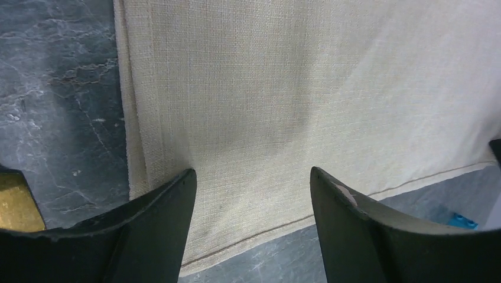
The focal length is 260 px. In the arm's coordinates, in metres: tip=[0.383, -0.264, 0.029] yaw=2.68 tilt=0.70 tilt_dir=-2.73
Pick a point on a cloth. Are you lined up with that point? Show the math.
Cloth: at (275, 86)
Spot straight below the gripper: (236, 161)
Offset right in the image: about 0.027 m
Offset up in the image: about 0.046 m
Image right, in the arm's axes = (cos(yaw), sin(yaw)) = (cos(2.68), sin(2.68)) = (-0.895, 0.445)
Image up, in the arm's axes = (-sin(yaw), cos(yaw)) = (-0.445, -0.895)
Move = offset right * image right + offset up * image up = 0.027 * (-0.895, 0.445) + 0.046 * (-0.445, -0.895) = (-0.045, -0.029) m
New position = tip + move = (0.383, -0.264) + (-0.045, -0.029) = (0.338, -0.293) m
Length of the move = sqrt((-0.045)^2 + (-0.029)^2) = 0.054 m
Lined up (within 0.02 m)? 0.054 >= 0.02, so no
